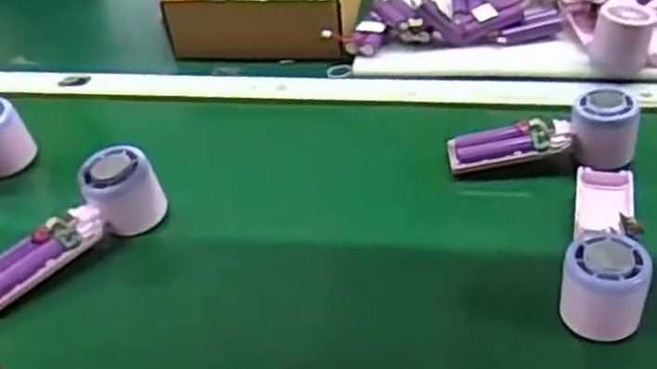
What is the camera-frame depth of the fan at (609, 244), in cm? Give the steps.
Opposite edges: (615, 172), (601, 342)
Real size across the line of sight ~ 12.7 cm
Size in pixels = sqrt((615 - 601)**2 + (342 - 172)**2) = 171 px
Focal length ~ 740 px
Depth = focal length * real size / size in pixels = 740 * 12.7 / 171 = 55.0 cm
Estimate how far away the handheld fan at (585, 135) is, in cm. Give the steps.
Opposite edges: (449, 140), (638, 134)
Real size across the line of sight ~ 16.6 cm
Size in pixels = sqrt((638 - 449)**2 + (140 - 134)**2) = 189 px
Depth = focal length * real size / size in pixels = 740 * 16.6 / 189 = 65.0 cm
